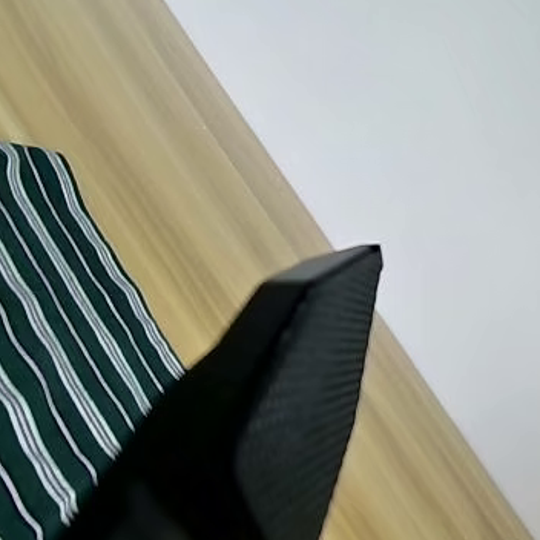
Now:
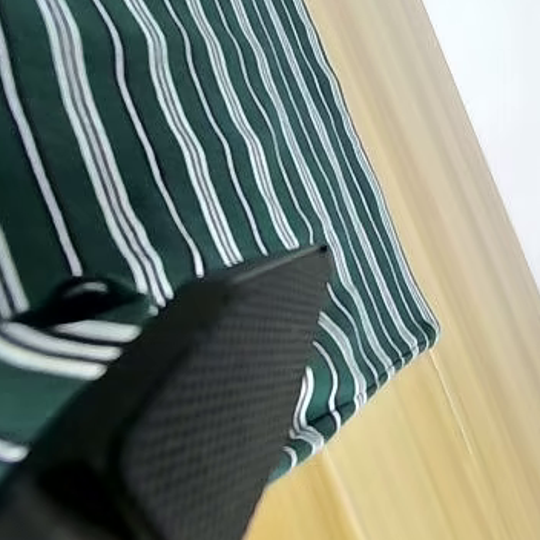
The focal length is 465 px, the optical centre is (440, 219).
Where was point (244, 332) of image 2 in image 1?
on the gripper
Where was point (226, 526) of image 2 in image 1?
on the gripper
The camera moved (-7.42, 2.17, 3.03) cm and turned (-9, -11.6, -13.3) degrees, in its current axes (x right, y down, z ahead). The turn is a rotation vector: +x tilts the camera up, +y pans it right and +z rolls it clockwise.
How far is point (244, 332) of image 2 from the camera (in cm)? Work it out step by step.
Same point in image 1: it moves with the camera, so can't triangulate
Depth ≈ 6.7 cm
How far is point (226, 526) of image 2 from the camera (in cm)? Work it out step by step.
Same point in image 1: it moves with the camera, so can't triangulate
Depth ≈ 6.3 cm
